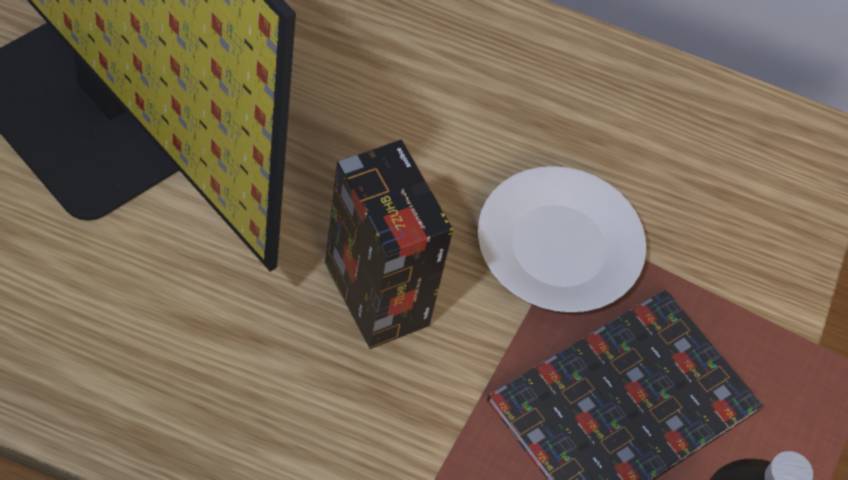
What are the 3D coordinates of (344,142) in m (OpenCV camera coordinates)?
(-0.079, -0.097, 1.632)

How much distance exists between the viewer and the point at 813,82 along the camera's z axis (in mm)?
1892

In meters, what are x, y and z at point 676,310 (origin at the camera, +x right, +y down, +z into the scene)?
(0.240, 0.067, 1.558)

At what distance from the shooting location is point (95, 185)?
1.562 meters

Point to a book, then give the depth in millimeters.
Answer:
(626, 398), 1503 millimeters

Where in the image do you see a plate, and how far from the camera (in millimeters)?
(562, 239), 1596 millimeters

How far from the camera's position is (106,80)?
1.515 m

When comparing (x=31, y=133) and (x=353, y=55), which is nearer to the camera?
(x=31, y=133)

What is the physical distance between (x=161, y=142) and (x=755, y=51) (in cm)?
74.8

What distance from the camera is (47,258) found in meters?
1.526

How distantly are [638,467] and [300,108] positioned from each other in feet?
1.622

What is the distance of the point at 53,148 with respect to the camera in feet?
5.177

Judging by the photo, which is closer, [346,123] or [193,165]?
[193,165]

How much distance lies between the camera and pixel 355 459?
4.779 ft

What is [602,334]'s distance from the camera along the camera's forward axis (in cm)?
153.6

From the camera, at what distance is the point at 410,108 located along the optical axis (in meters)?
1.663

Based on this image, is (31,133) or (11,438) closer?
(11,438)

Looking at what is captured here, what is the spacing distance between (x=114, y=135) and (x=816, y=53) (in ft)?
2.609

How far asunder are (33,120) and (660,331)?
63.6cm
